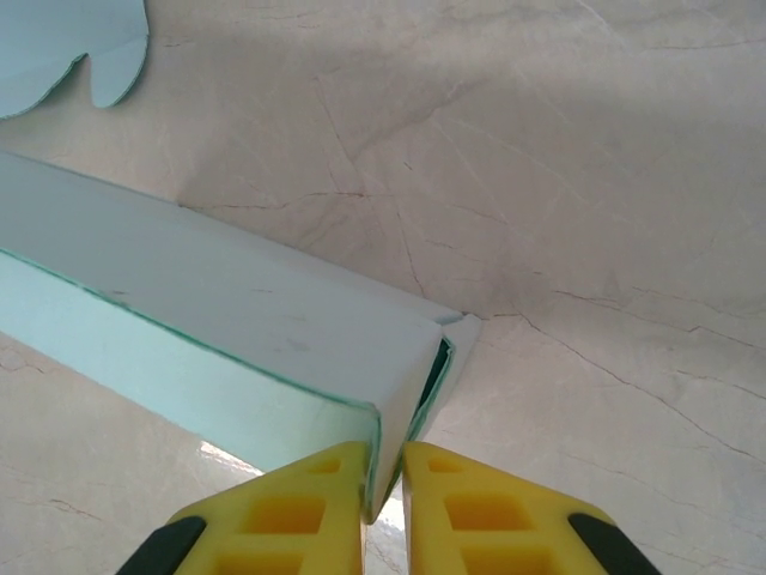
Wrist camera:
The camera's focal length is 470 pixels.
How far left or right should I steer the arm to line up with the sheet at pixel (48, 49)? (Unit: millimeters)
left: 178 millimeters

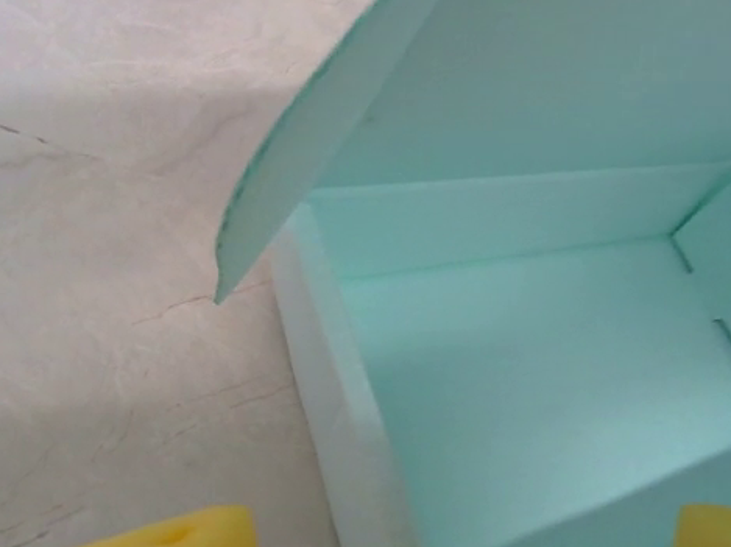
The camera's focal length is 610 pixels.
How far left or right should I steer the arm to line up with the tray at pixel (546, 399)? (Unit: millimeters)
right: 25 millimeters

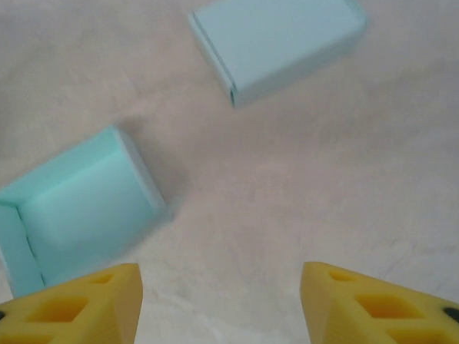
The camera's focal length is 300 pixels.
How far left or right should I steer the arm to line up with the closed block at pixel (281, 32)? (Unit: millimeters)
right: 62 millimeters

